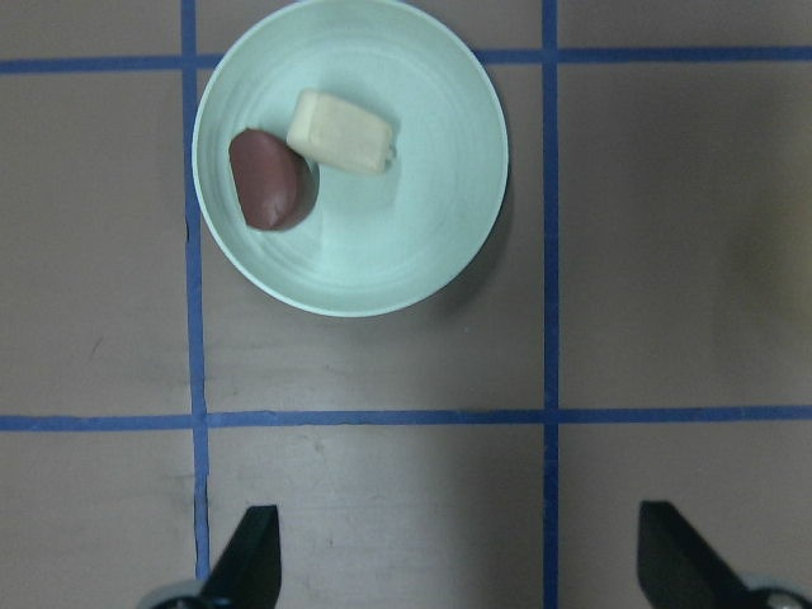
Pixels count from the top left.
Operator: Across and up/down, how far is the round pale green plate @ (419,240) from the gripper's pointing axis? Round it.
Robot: 1 centimeter left and 8 centimeters up
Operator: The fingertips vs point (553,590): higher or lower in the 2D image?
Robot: higher
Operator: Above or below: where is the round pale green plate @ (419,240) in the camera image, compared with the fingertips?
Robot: above
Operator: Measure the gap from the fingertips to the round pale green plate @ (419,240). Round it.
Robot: 25 centimeters
